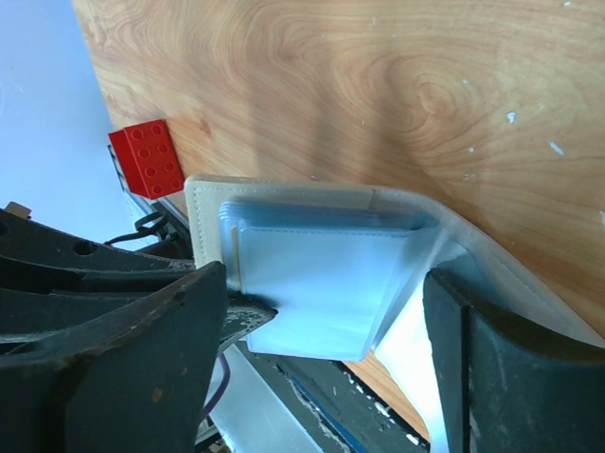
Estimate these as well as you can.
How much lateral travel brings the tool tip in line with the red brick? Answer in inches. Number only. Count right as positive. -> -6.3
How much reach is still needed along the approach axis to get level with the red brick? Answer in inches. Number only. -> 7.0
